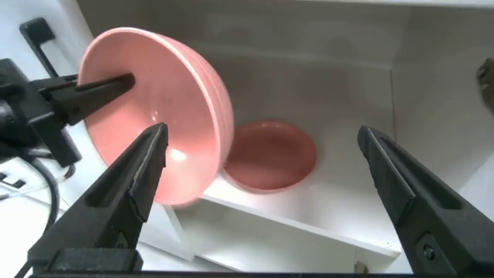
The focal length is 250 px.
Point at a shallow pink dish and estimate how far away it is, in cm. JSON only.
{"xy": [269, 154], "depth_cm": 44.6}
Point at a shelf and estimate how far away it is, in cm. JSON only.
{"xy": [339, 208], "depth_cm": 37.8}
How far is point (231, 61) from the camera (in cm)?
72.5
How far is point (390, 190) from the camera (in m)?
0.098
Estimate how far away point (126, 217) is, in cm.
8.3
